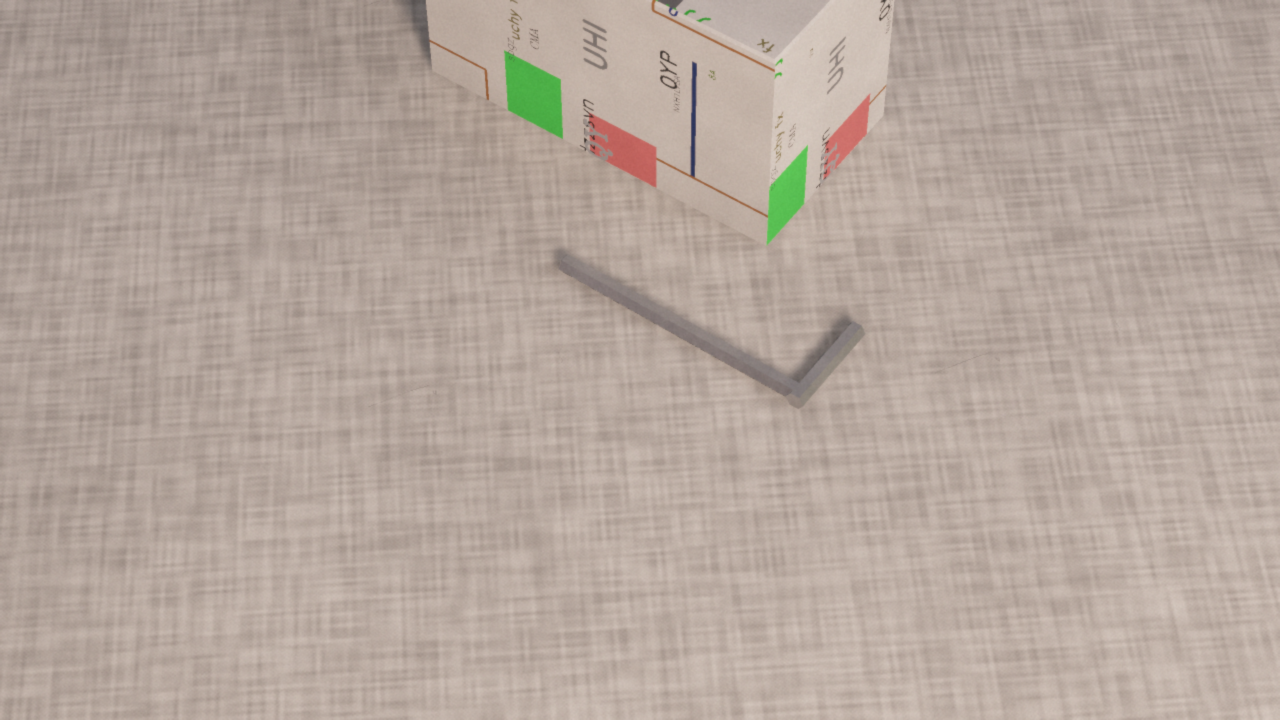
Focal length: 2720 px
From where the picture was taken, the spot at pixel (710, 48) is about 74cm away.
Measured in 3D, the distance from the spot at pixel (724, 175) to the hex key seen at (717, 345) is 5cm.
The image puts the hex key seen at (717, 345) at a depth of 76cm.
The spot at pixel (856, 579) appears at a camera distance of 72cm.
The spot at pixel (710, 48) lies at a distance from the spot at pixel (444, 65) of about 12cm.
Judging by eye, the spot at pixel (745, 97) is 75cm from the camera.
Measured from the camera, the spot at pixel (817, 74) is 76cm away.
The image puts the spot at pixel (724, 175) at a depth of 78cm.
